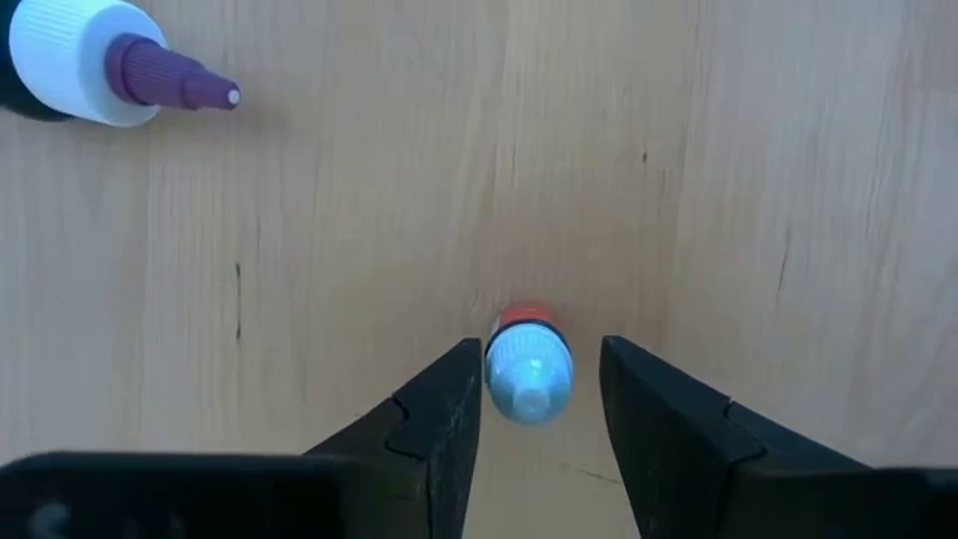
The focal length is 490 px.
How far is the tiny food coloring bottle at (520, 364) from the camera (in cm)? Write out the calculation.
Actual size ≈ 1.7 cm
Opposite edges: (485, 364), (574, 364)
Size in pixels = 574 - 485 = 89 px
Distance = focal length * actual size / size in pixels = 490 * 1.7 / 89 = 9.4 cm
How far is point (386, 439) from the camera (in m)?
0.062
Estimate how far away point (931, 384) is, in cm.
12.1
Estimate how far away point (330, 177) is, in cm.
12.6
